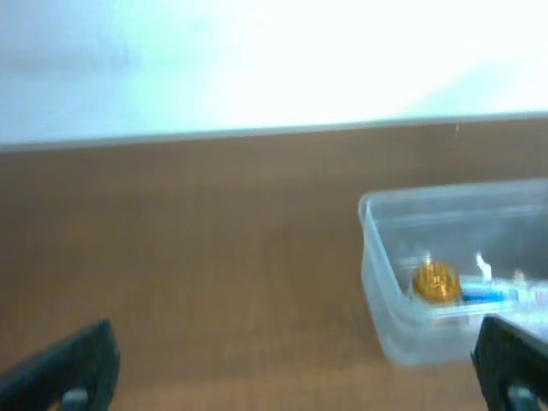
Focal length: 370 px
In camera coordinates, the spot at (258,292) has a depth of 0.390 m.
The distance separating the spot at (373,185) and the spot at (129,86) is roughly 0.398 m.
The estimated depth of the spot at (373,185) from the camera is 0.515 m.
The spot at (153,285) has a depth from the camera of 0.403 m.
The z-distance from the camera to the spot at (272,94) is 0.606 m.
From the lens, the spot at (414,244) is about 0.384 m away.
The image puts the spot at (438,265) at a depth of 0.331 m.
